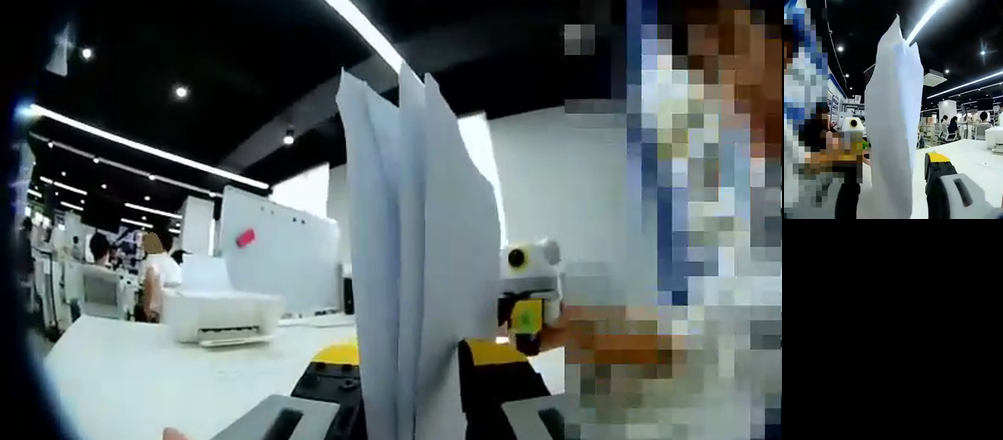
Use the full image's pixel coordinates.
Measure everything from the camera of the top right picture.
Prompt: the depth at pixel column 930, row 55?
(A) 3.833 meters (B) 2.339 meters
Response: B

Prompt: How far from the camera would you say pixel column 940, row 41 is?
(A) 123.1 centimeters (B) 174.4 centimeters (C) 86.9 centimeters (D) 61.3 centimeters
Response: B

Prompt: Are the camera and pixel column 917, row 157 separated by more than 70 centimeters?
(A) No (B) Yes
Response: A

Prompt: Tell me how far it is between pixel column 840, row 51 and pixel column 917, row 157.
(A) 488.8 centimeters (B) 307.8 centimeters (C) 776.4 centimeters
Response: B

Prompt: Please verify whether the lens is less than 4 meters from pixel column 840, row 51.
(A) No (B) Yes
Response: B

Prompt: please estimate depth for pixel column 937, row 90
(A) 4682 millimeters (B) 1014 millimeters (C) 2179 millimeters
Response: A

